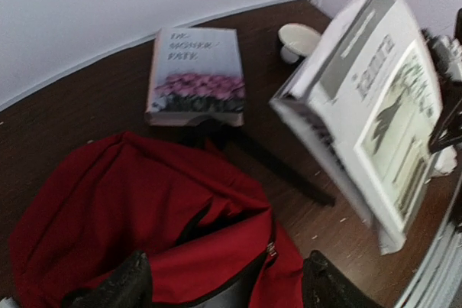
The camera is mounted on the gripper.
- Which way, right or left, would I slide the gripper in a photo edit to move it toward the book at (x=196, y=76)?
- left
- Would a rule saying the gripper must be to the right of the book, in the camera's view, be satisfied?
- yes
